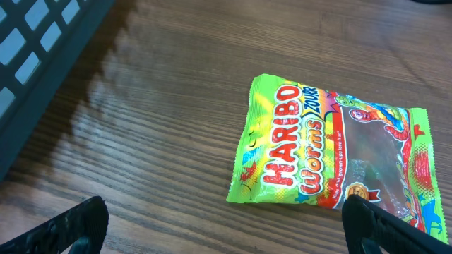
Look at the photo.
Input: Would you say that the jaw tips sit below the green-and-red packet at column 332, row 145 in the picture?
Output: Yes.
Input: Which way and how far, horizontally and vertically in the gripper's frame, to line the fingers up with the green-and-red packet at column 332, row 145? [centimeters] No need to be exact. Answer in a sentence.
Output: In the gripper's own frame, pointing the fingers straight at the green-and-red packet at column 332, row 145 calls for a shift of 9 cm right and 2 cm down.
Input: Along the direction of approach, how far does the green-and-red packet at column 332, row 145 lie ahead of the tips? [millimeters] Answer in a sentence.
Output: The gripper's remaining advance to be level with the green-and-red packet at column 332, row 145 is 89 mm.
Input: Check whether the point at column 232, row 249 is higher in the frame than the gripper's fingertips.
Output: No.
